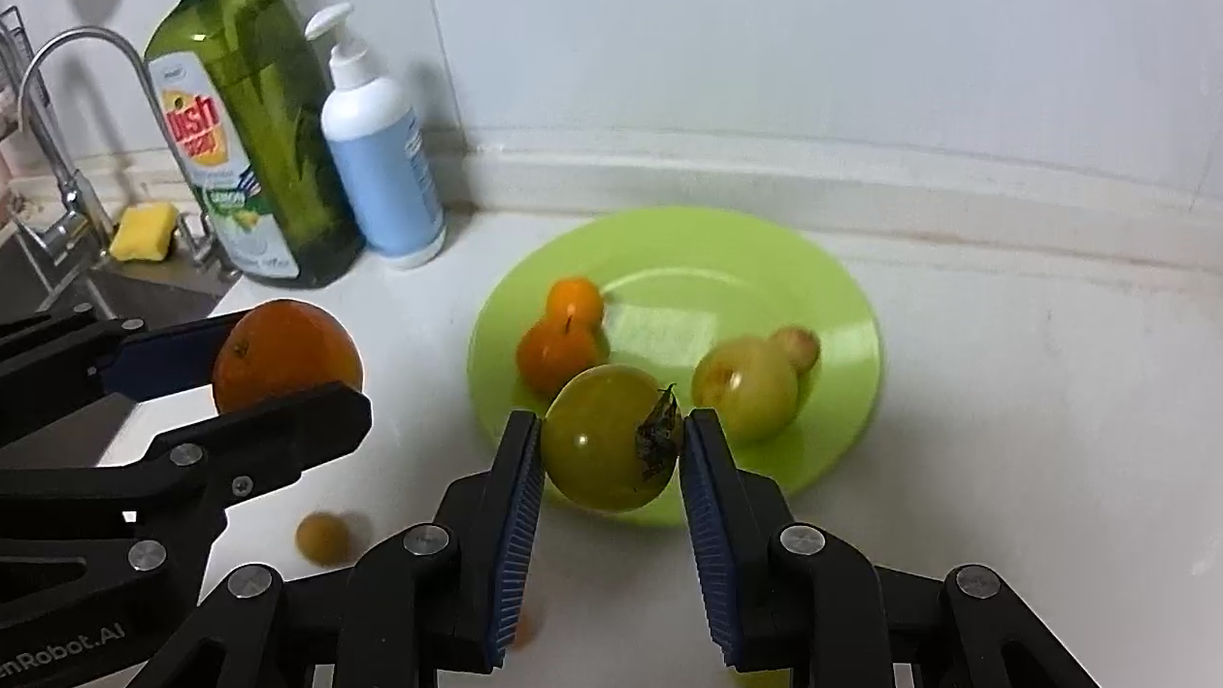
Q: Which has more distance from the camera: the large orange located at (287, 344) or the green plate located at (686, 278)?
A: the green plate
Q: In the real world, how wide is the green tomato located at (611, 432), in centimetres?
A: approximately 2.6cm
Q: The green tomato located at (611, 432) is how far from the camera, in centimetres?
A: approximately 10.6cm
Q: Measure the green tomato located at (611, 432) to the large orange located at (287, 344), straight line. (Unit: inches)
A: approximately 3.1in
